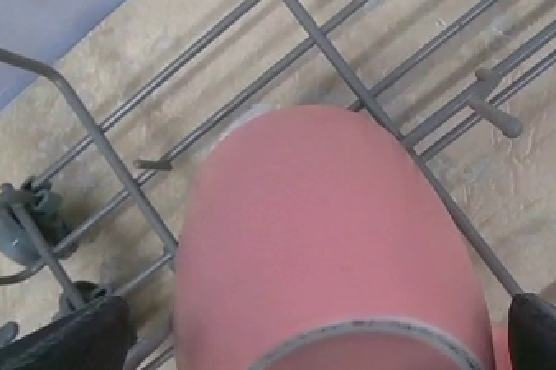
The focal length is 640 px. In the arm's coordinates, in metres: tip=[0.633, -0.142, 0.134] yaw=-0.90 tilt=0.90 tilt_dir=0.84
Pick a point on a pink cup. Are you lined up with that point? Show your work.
Pink cup: pixel (341, 356)
Spot straight below the gripper: (316, 308)
Offset right in the picture ≈ 0.012 m
Offset up in the picture ≈ -0.004 m
Picture right, in the arm's axes = (cos(yaw), sin(yaw)) = (cos(-0.90), sin(-0.90)) = (0.622, -0.783)
Picture up, in the arm's axes = (-sin(yaw), cos(yaw)) = (0.783, 0.622)
Move = offset right · picture right + offset up · picture up = 0.012 · (0.622, -0.783) + (-0.004) · (0.783, 0.622) = (0.004, -0.012) m
Goal = tip + move = (0.633, -0.142) + (0.004, -0.012) = (0.637, -0.154) m
Distance to move = √(0.004² + (-0.012)²) = 0.013 m
Lined up (within 0.02 m)? 0.013 < 0.02, so yes
